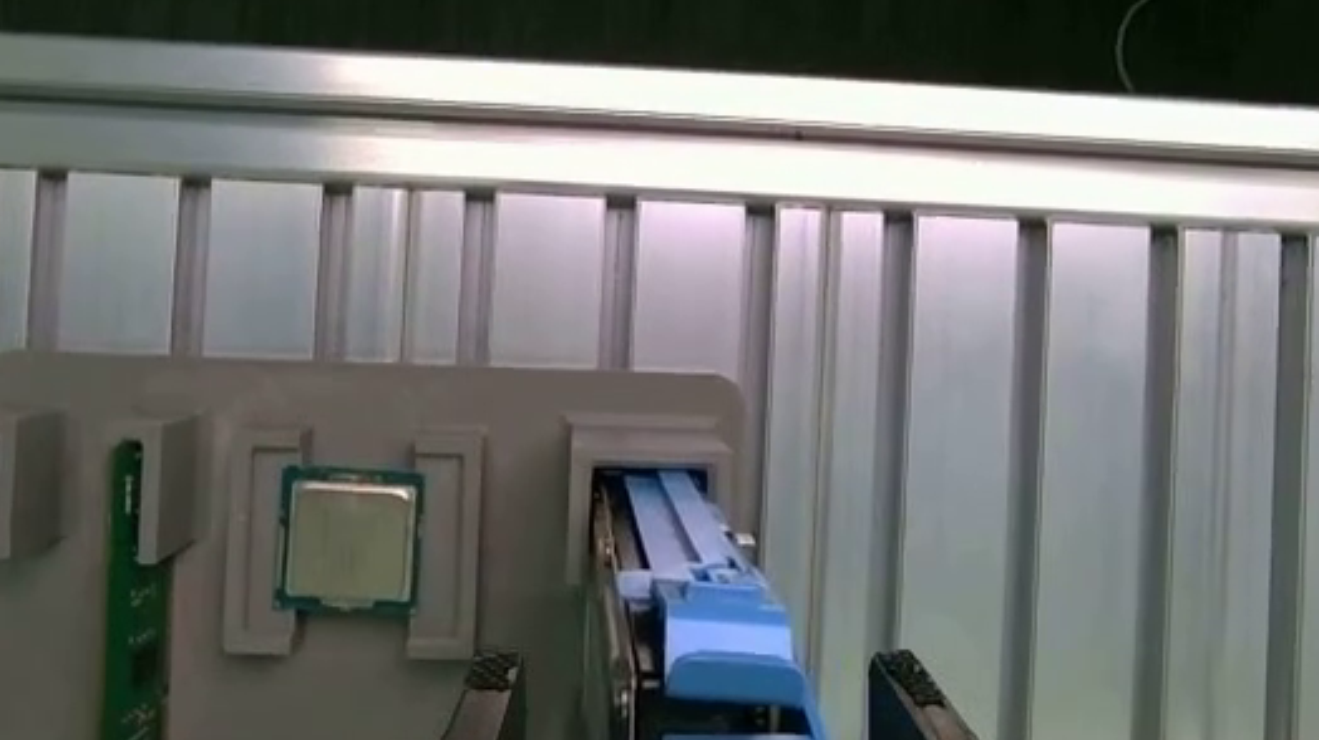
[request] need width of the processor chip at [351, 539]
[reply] Something like 4 cm.
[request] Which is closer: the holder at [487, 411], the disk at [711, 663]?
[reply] the disk
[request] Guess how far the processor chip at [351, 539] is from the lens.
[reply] Roughly 26 cm.
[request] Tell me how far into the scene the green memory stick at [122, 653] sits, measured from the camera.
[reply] I'd estimate 24 cm.
